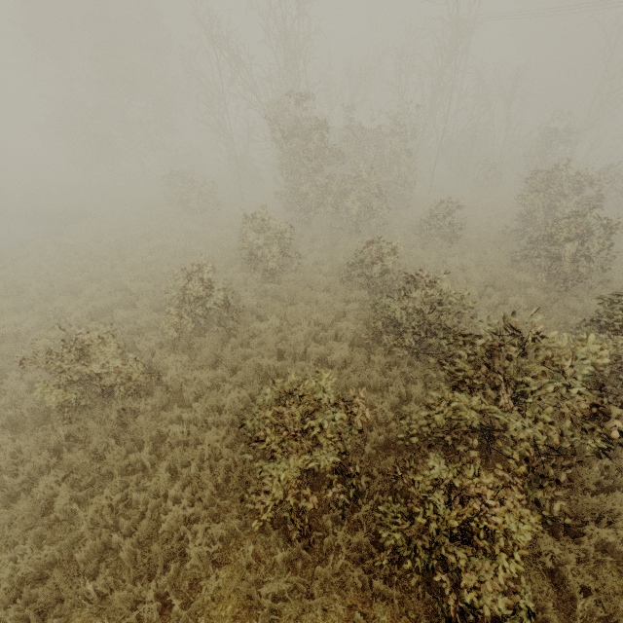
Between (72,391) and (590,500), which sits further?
(72,391)

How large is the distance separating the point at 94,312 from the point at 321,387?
9.04m

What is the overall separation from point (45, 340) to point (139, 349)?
90.5 inches

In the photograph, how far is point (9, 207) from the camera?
22.8 m

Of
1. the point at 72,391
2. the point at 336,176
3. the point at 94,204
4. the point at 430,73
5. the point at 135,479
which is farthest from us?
the point at 94,204

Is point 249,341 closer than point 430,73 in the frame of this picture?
Yes

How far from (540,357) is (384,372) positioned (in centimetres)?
384

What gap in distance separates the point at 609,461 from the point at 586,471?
78 centimetres

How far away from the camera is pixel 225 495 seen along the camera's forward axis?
18.4 feet

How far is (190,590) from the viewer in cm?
452

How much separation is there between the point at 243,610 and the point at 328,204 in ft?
45.7

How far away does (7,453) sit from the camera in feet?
19.2

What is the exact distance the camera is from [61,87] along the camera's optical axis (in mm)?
33531

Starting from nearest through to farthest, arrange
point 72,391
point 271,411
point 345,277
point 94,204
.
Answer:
point 271,411 → point 72,391 → point 345,277 → point 94,204

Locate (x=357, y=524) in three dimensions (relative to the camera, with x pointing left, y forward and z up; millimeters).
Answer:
(-772, 5199, -3550)

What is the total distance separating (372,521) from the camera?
206 inches

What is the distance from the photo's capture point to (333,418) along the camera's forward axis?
4.28 meters

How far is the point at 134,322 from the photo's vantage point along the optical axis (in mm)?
10219

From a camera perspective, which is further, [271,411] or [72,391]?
[72,391]

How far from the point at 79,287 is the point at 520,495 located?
45.8ft

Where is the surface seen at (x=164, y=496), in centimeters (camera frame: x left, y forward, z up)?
(264, 557, -332)

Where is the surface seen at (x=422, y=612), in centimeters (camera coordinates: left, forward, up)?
(-143, 400, -387)
